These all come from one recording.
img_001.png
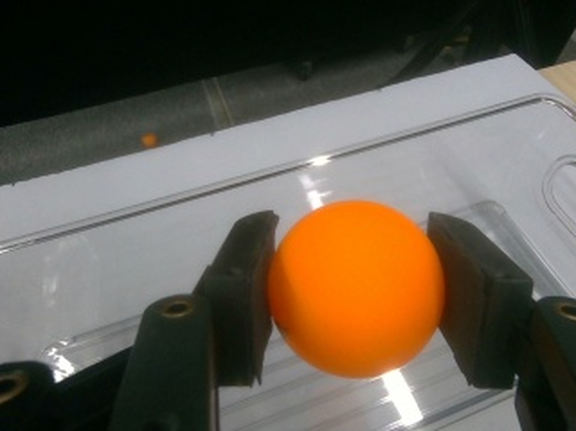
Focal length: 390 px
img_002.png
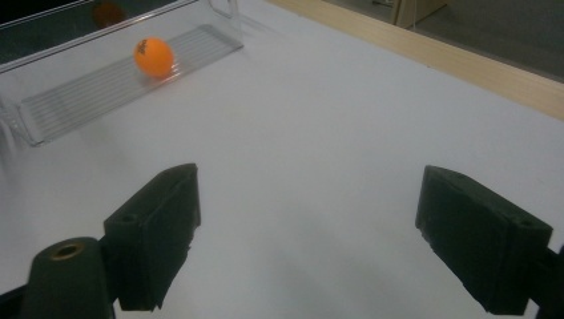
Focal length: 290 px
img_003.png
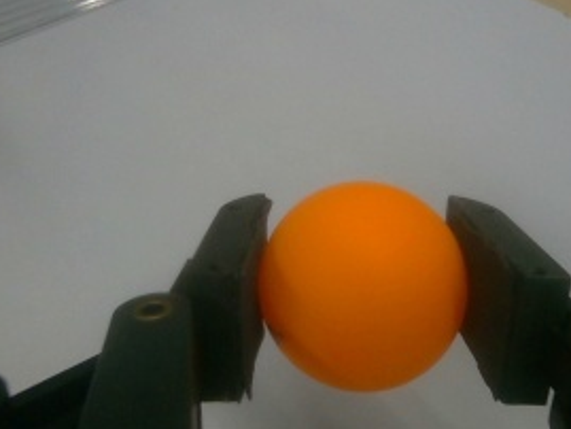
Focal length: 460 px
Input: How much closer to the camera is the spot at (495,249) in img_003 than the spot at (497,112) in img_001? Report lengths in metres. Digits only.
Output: 0.088
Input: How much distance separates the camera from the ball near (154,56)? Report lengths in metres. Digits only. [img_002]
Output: 0.304
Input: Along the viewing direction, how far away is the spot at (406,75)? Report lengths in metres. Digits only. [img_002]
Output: 0.308
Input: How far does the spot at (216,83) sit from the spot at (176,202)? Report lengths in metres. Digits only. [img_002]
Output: 0.277
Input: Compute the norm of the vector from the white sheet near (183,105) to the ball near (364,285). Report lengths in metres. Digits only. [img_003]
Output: 0.176
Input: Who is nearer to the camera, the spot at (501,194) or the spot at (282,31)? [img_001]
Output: spot at (501,194)
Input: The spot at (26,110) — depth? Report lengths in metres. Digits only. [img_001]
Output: 1.203
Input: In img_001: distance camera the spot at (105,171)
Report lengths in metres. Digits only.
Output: 0.255
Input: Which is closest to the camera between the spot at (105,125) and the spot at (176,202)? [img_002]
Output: spot at (176,202)
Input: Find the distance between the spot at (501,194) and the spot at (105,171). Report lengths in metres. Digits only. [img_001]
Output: 0.240
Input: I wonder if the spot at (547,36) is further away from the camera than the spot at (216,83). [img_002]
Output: yes
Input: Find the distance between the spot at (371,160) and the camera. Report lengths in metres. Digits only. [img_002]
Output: 0.238
